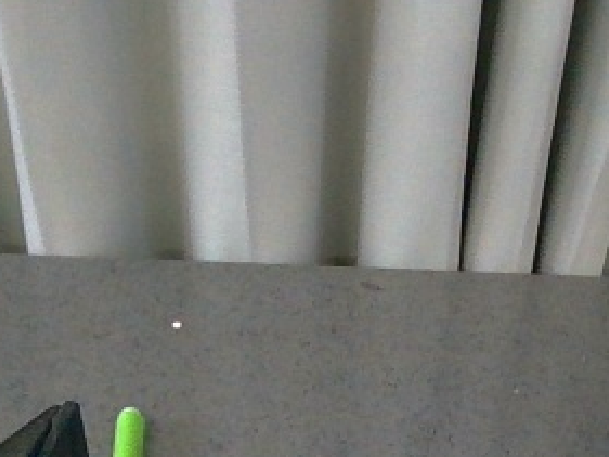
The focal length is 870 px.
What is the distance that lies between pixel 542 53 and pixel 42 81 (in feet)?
1.098

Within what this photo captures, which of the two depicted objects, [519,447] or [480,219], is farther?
[480,219]

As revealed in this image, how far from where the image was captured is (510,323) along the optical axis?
1.983 ft

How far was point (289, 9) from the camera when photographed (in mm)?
570

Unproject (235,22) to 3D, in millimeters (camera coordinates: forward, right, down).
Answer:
(559, -43, -131)

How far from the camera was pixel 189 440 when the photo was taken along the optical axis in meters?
0.495

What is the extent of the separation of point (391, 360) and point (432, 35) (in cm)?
21.4

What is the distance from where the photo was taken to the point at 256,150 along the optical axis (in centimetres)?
61.5

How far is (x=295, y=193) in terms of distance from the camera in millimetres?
649

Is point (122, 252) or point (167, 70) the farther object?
point (122, 252)

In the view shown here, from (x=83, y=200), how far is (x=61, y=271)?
0.056 meters

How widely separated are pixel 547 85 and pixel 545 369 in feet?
0.626

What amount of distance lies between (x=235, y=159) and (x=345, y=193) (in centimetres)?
9.8

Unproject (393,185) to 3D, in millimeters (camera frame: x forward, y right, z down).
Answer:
(635, 66, -31)

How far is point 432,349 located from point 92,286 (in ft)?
0.821

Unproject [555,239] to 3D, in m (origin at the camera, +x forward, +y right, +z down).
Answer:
(0.658, 0.194, 0.009)

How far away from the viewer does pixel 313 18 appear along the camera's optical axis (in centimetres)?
58.0

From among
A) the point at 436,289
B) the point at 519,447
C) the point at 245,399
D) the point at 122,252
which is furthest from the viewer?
the point at 122,252

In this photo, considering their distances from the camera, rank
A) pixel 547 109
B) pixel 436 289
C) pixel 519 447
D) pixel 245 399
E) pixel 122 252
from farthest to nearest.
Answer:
pixel 122 252 → pixel 436 289 → pixel 547 109 → pixel 245 399 → pixel 519 447

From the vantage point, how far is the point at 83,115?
0.621 m

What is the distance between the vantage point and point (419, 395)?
0.533m

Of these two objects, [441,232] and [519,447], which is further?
[441,232]

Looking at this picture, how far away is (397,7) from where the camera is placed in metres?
0.567
